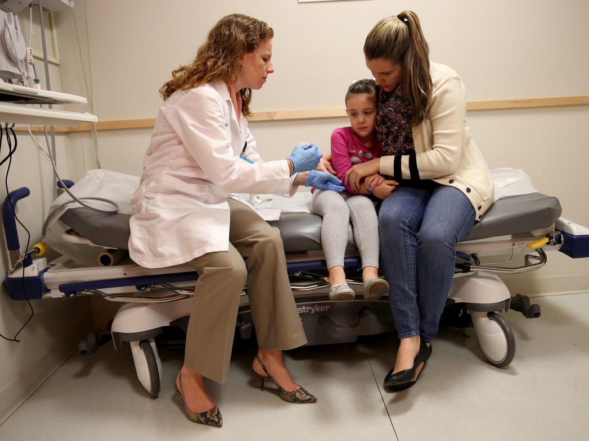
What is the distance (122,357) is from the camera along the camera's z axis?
1.92 meters

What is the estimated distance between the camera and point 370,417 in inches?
56.3

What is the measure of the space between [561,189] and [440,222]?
118 cm

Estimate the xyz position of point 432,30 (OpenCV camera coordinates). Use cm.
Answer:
(65, -89, 211)

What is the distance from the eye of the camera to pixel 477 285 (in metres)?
1.64

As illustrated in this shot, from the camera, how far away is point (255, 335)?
1942 mm

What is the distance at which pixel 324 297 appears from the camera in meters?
1.72

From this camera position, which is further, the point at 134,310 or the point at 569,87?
the point at 569,87

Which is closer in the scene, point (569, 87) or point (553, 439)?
point (553, 439)

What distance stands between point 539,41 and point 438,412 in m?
1.77

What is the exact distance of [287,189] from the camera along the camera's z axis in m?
1.58

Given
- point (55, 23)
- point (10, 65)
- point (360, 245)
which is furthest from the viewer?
point (55, 23)

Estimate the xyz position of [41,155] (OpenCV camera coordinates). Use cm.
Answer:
(-103, -27, 189)

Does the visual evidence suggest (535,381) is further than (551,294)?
No

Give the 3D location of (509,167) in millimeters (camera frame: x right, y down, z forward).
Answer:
(1036, -255, 2174)

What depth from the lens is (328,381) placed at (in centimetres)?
164

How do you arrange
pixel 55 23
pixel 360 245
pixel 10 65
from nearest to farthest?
pixel 10 65 → pixel 360 245 → pixel 55 23

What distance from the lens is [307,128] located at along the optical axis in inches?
86.1

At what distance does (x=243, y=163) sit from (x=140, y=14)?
3.58 feet

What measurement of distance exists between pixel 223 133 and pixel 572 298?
1942 mm

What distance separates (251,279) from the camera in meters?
1.52

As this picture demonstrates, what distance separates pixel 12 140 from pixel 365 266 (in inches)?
53.0

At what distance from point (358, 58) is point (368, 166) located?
73 centimetres
